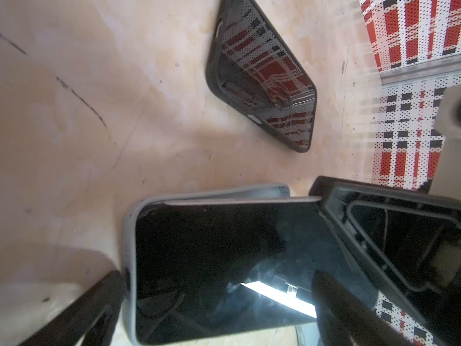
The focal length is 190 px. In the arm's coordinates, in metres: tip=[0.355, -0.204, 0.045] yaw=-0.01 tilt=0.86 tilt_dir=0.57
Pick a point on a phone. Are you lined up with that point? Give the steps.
Phone: at (257, 78)
Going straight down, the gripper lands at: (192, 269)
Gap right in the picture ~ 0.066 m
Gap up in the picture ~ 0.116 m
Picture right, in the arm's axes = (cos(yaw), sin(yaw)) = (cos(-0.01), sin(-0.01)) = (1.000, -0.010)
Picture up, in the arm's axes = (-sin(yaw), cos(yaw)) = (0.010, 1.000)
Move = gap right * picture right + gap up * picture up = 0.066 * (1.000, -0.010) + 0.116 * (0.010, 1.000) = (0.067, 0.115) m
New position = tip + move = (0.355, -0.204) + (0.067, 0.115) = (0.422, -0.089) m
Distance to move = sqrt(0.067**2 + 0.115**2) = 0.133 m
Lined up (within 0.02 m)? 0.133 >= 0.02, so no
